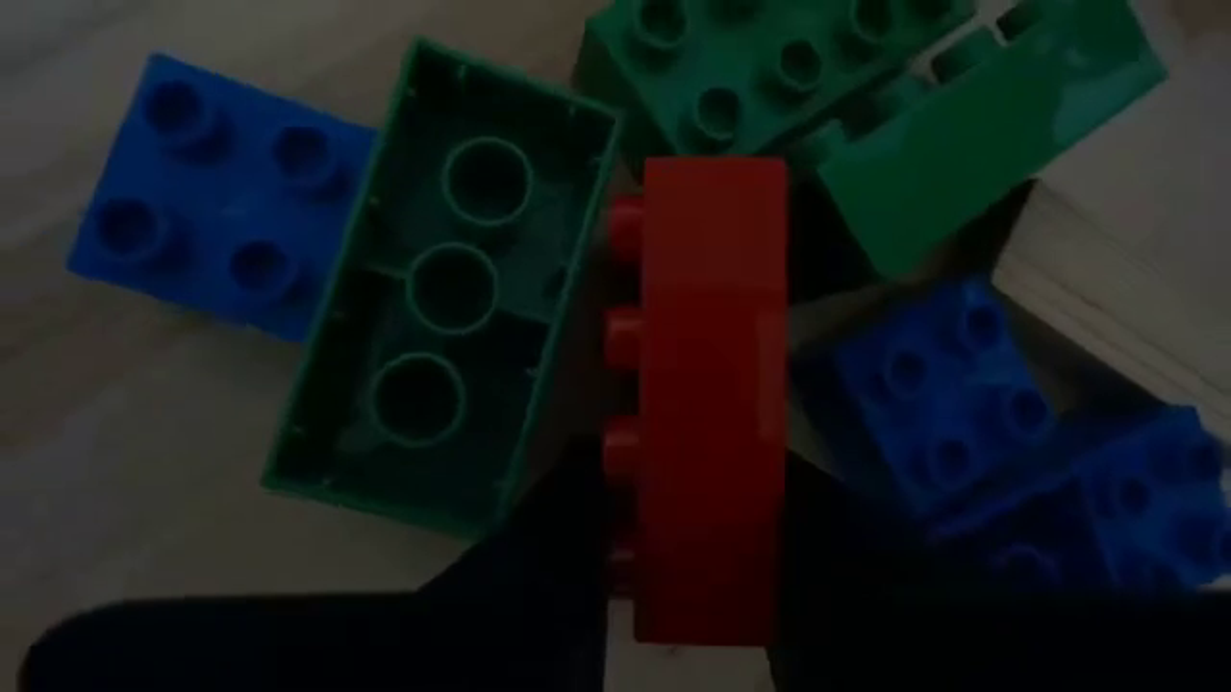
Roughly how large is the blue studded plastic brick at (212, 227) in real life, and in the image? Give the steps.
Actual span ≈ 3.1 cm
Edge pixels: (185, 304), (261, 92)
Span in the image = √((261 − 185)² + (304 − 92)²) = 225 px
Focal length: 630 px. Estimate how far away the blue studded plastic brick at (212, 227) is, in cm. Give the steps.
Distance = focal length × actual span ÷ span in the image = 630 × 3.1 ÷ 225 = 8.7 cm
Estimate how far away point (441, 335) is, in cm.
8.6
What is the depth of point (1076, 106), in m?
0.097
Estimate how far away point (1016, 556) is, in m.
0.103
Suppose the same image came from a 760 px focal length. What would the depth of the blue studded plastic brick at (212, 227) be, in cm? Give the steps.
Distance = focal length × actual span ÷ span in the image = 760 × 3.1 ÷ 225 = 10.5 cm
